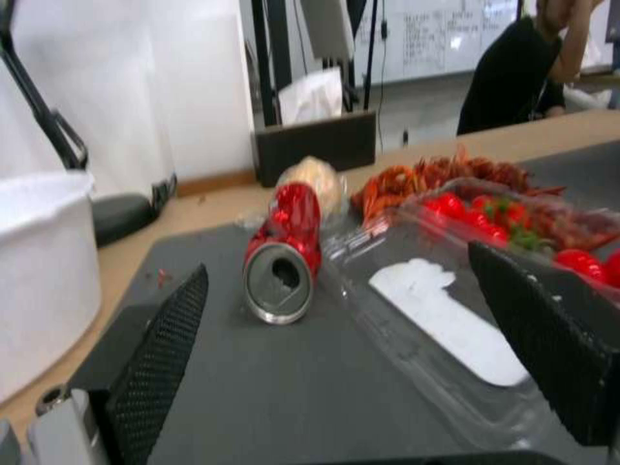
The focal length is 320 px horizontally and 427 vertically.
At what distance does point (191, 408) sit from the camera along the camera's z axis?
19.6cm

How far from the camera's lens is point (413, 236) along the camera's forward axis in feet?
1.024

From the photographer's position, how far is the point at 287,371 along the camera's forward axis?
211 millimetres

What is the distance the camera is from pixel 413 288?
0.836ft

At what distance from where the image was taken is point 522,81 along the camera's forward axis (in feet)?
5.161

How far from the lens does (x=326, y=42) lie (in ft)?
4.371

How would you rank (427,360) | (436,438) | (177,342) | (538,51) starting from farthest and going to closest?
1. (538,51)
2. (427,360)
3. (436,438)
4. (177,342)

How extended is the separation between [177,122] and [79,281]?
1.223 ft

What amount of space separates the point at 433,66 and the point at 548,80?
1.161 m

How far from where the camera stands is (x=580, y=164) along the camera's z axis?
17.62 inches

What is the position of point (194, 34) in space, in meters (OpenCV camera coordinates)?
(-0.204, -0.267, 0.554)

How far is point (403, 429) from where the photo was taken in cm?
16.6

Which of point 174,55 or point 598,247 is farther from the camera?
point 174,55

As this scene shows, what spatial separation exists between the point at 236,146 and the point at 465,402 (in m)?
0.538

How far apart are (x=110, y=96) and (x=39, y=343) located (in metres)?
0.454

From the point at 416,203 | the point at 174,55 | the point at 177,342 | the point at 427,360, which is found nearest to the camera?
the point at 177,342

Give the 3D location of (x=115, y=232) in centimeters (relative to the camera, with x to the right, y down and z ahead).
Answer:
(-27.7, -0.2, 44.7)

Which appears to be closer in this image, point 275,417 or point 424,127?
point 275,417

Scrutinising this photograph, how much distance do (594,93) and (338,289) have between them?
1750 millimetres

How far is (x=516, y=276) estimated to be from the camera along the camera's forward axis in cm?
9.1

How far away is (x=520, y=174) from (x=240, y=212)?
380mm

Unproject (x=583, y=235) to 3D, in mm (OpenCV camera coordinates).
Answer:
(233, 0, 263)

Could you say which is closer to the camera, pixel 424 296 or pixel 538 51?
pixel 424 296
